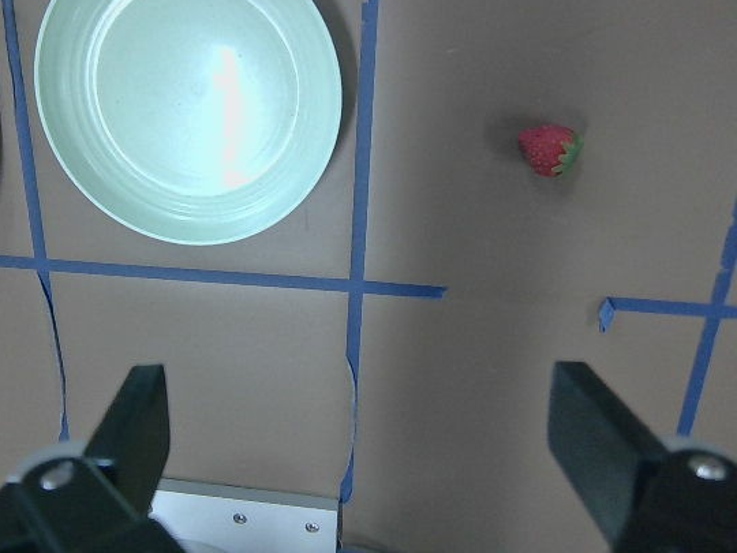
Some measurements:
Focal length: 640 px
Q: Which is the narrower of the two in the real world, the plate at (189, 94) or the strawberry at (550, 146)?
A: the strawberry
Q: Which direction must the plate at (189, 94) be moved, horizontally, to be centred in the photograph?
A: right
Q: To get the strawberry at (550, 146) to the horizontal middle of the wrist-camera image, which way does it need to be moved sideways?
A: left
